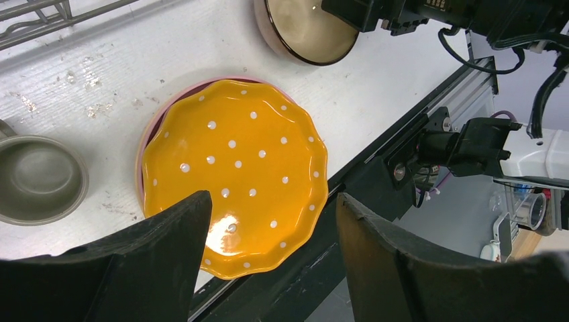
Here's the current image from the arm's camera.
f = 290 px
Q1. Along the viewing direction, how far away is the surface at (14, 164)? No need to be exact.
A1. Roughly 9 inches.

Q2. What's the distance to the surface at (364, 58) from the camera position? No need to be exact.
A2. Around 17 inches.

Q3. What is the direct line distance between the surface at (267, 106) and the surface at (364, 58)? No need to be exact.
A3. Around 8 inches.

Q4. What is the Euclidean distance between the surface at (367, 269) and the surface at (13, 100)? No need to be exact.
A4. About 12 inches, straight-line.

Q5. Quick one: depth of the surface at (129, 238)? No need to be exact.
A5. That's 3 inches.

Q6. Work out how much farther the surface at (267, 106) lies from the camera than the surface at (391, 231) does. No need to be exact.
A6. The surface at (267, 106) sits 9 inches further back.

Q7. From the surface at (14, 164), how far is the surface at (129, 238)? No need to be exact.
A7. Close to 9 inches.

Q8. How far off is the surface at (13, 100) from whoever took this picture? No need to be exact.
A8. 9 inches from the camera.

